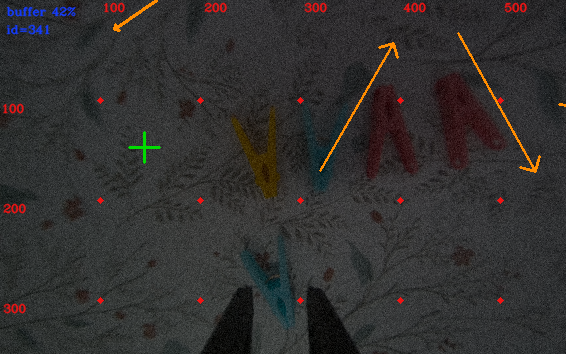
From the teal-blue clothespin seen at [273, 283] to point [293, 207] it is 2.0 inches.
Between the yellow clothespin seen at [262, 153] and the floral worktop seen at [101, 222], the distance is 5.0 inches.
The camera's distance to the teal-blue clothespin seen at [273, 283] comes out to 6.1 inches.
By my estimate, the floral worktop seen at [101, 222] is 6.3 inches from the camera.
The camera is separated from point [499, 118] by 6.0 inches.
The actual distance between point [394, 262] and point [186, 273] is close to 5.8 inches.
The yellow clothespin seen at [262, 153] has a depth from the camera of 6.1 inches.
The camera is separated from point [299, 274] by 6.2 inches.
